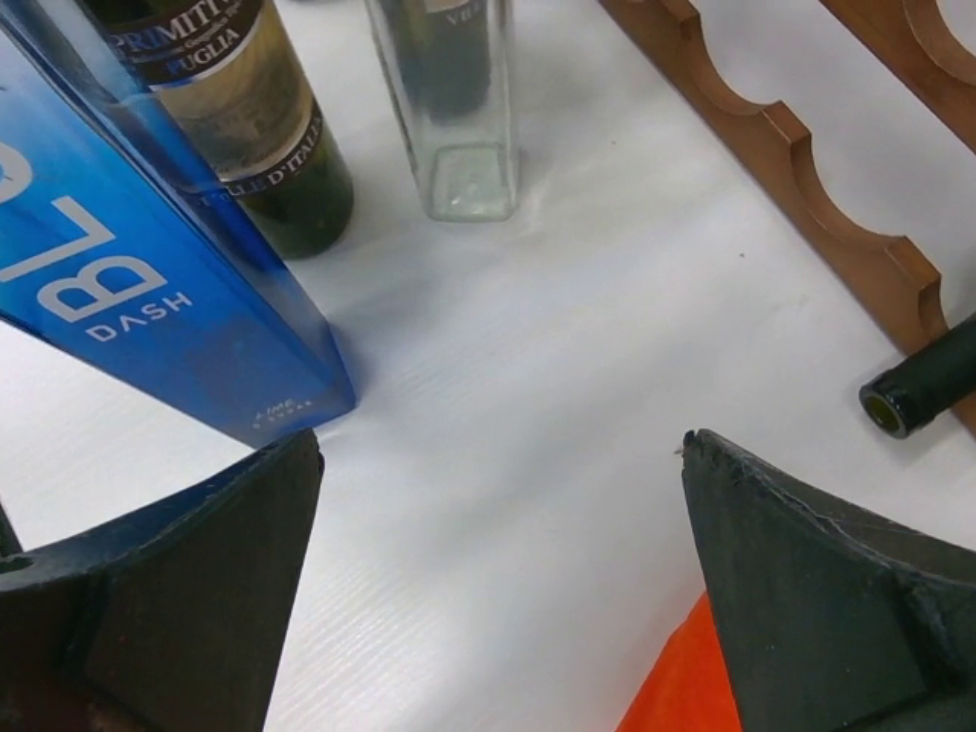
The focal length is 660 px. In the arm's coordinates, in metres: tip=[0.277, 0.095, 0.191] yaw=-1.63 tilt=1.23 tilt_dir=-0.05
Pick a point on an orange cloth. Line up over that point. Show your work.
Orange cloth: at (682, 702)
Going straight down, the gripper lands at: (507, 528)
Error right in the image ≈ 0.069 m
Error up in the image ≈ -0.071 m
Image right, in the arm's axes = (cos(yaw), sin(yaw)) = (cos(-1.63), sin(-1.63)) = (-0.059, -0.998)
Image up, in the arm's axes = (-sin(yaw), cos(yaw)) = (0.998, -0.059)
Move = error right × image right + error up × image up = 0.069 × (-0.059, -0.998) + (-0.071) × (0.998, -0.059) = (-0.075, -0.065) m
New position = tip + move = (0.277, 0.095) + (-0.075, -0.065) = (0.202, 0.030) m
Length of the move = √((-0.075)² + (-0.065)²) = 0.099 m
Lined up to begin with (within 0.02 m)? 0.099 ≥ 0.02, so no
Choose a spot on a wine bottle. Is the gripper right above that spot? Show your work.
Wine bottle: at (206, 49)
Going straight down, the gripper lands at: (507, 528)
Error right in the image ≈ -0.104 m
Error up in the image ≈ 0.148 m
Image right, in the arm's axes = (cos(yaw), sin(yaw)) = (cos(-1.63), sin(-1.63)) = (-0.059, -0.998)
Image up, in the arm's axes = (-sin(yaw), cos(yaw)) = (0.998, -0.059)
Move = error right × image right + error up × image up = -0.104 × (-0.059, -0.998) + 0.148 × (0.998, -0.059) = (0.154, 0.095) m
New position = tip + move = (0.277, 0.095) + (0.154, 0.095) = (0.431, 0.190) m
Length of the move = √(0.154² + 0.095²) = 0.181 m
Lined up (within 0.02 m)? 0.181 ≥ 0.02, so no
